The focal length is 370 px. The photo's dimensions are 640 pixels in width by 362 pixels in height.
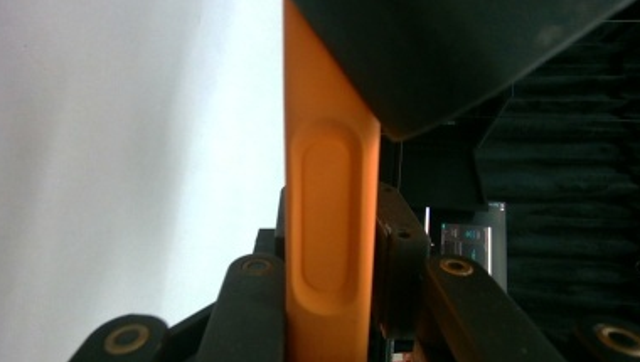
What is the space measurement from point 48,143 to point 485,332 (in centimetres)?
13.1

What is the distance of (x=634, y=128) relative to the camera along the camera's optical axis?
203.7 centimetres

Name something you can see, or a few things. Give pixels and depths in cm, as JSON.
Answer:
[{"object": "case", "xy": [329, 206], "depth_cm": 5.5}]

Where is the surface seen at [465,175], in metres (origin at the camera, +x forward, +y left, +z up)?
(1.765, -0.690, 0.023)

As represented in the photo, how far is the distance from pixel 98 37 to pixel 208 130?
0.276 feet

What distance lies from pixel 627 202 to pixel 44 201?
2504mm

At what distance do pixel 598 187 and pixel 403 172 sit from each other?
109.5 centimetres

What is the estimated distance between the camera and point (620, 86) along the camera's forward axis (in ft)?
6.853

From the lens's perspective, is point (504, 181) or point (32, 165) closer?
point (32, 165)

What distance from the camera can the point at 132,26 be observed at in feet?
0.481

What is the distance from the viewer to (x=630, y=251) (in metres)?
1.900

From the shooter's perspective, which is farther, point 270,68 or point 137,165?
point 270,68

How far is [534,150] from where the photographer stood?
207.5 centimetres

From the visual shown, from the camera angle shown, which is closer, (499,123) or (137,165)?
(137,165)

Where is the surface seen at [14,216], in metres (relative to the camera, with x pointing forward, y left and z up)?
(0.104, 0.091, -0.010)

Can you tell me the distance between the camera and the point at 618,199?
1.965 metres

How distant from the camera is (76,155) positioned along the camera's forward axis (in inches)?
4.88

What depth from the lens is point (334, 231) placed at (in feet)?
0.183
